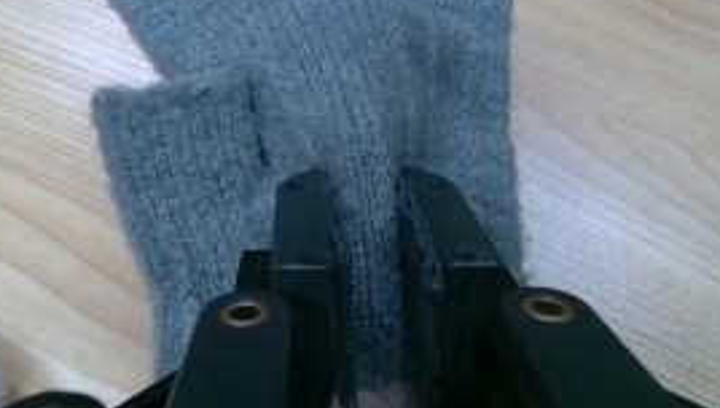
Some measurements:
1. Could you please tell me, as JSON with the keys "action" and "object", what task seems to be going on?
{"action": "gripping or picking up", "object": "grey knitted item, like a fingerless glove"}
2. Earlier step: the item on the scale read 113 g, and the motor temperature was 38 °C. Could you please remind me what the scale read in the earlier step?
113 g
3. Tell me if the surface at (444, 245) is farther away than the surface at (544, 130). Write 1 for yes and 0 for no.
0
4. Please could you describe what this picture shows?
A black two-fingered gripper is positioned around part of a grey ribbed knitted item, which looks like a fingerless glove, on a pale wood-grain surface.
5. From the camera, how far is the surface at (393, 323) in m? Tell me briefly.
About 0.100 meters from the camera.
6. Please report the distance between the lens and the surface at (364, 253). (in m) Tell me briefly.
About 0.101 meters from the camera.
7. distance camera the grey fingerless glove located at (337, 111)
(in m) Tell me briefly.
Somewhere near 0.107 meters.
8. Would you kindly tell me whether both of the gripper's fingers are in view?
Yes, both are visible.
